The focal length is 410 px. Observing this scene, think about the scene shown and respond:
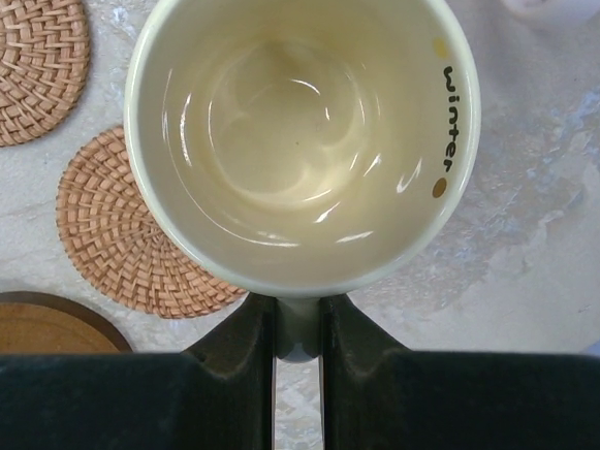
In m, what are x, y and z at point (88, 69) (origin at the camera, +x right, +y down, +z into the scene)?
(-0.092, -0.067, 0.177)

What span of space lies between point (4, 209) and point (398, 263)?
195 millimetres

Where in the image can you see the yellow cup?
(301, 139)

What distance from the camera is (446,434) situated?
30 millimetres

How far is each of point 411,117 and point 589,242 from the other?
19.2 cm

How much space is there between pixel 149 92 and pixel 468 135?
73mm

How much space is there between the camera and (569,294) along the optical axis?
0.255 meters

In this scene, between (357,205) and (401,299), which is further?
(401,299)

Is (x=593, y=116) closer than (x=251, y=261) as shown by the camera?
No

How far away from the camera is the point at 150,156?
3.60 inches

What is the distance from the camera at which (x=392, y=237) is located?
11.0cm

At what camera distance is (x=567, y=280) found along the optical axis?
9.83 inches

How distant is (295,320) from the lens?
11.6 centimetres

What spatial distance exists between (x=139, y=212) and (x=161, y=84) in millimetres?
118

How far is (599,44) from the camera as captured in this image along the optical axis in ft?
0.638

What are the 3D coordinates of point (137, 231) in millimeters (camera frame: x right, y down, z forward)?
(-81, 3, 203)

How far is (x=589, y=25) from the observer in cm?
19.1
